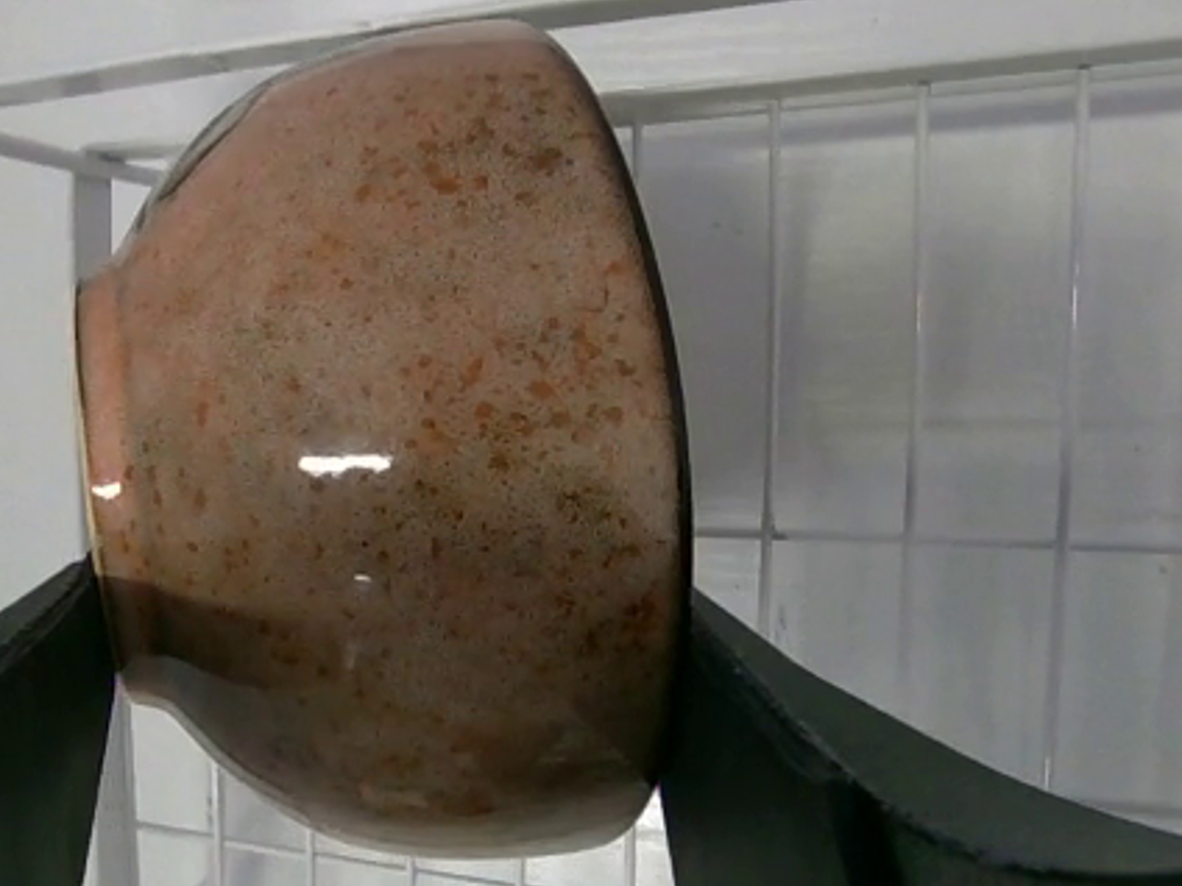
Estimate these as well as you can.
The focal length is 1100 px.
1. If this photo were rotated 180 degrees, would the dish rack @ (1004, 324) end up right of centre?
no
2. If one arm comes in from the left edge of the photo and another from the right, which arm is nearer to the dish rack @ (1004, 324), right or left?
right
